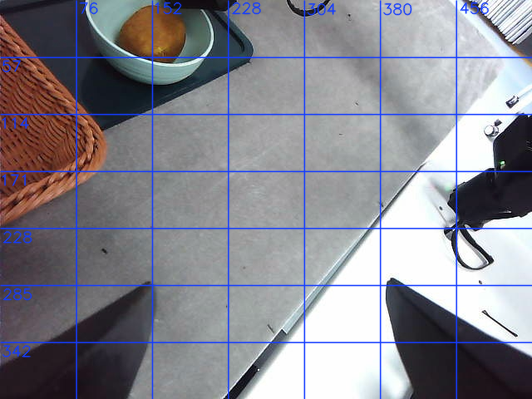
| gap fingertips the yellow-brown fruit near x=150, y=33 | 337 mm |
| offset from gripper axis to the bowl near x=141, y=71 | 127 mm to the left, then 60 mm up |
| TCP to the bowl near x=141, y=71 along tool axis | 281 mm |
